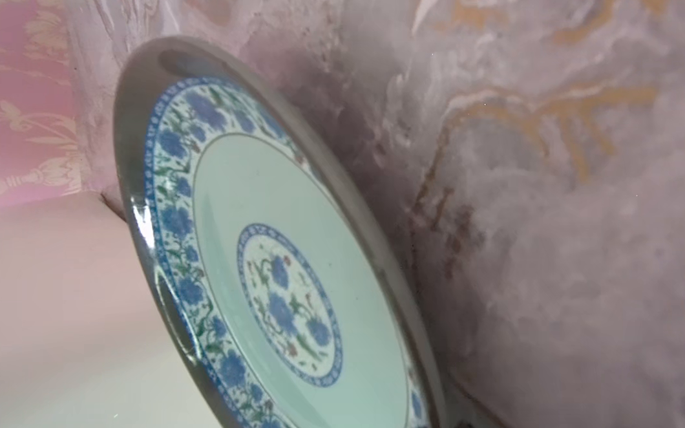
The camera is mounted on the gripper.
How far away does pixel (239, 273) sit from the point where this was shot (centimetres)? 16.2 centimetres
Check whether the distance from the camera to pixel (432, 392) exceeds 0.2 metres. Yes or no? no
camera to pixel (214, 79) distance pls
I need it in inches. 4.4 inches
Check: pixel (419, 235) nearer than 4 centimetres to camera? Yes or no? no
